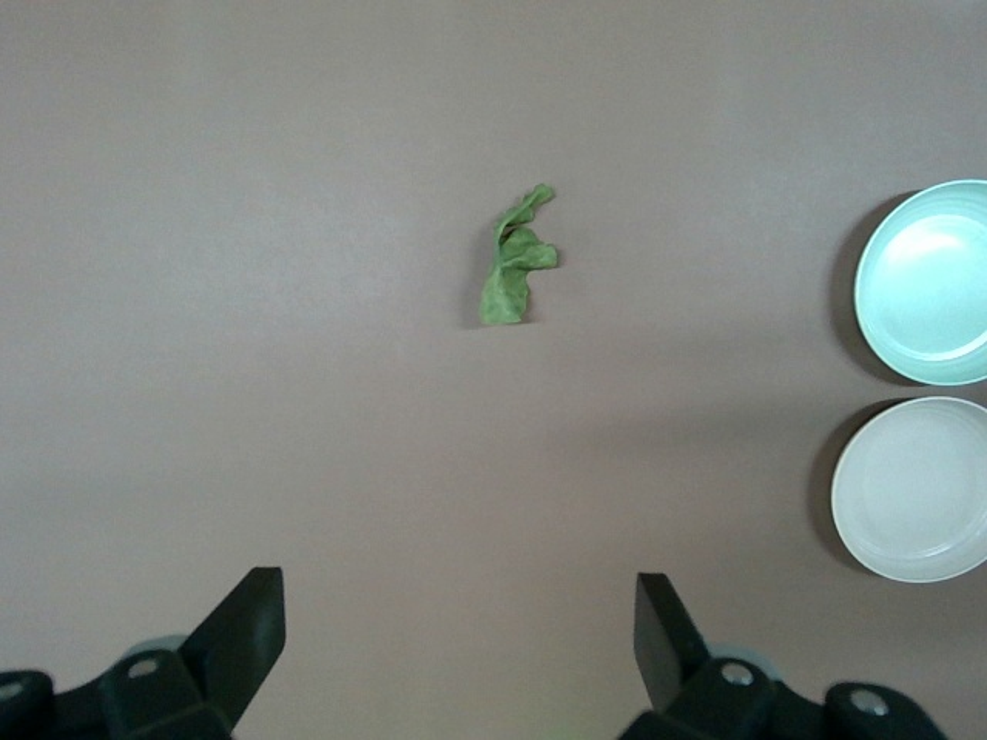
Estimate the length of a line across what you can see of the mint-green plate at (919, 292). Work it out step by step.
Actual size ≈ 18.4 cm
Edge pixels: (920, 193), (920, 381)
Size in pixels = 381 − 193 = 188 px
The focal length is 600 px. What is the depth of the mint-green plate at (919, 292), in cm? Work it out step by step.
Distance = focal length × actual size ÷ size in pixels = 600 × 18.4 ÷ 188 = 58.7 cm
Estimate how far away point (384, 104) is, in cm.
58.1
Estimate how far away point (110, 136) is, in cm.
58.7
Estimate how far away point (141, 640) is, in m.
0.665
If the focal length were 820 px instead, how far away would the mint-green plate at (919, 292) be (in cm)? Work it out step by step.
Distance = focal length × actual size ÷ size in pixels = 820 × 18.4 ÷ 188 = 80.3 cm
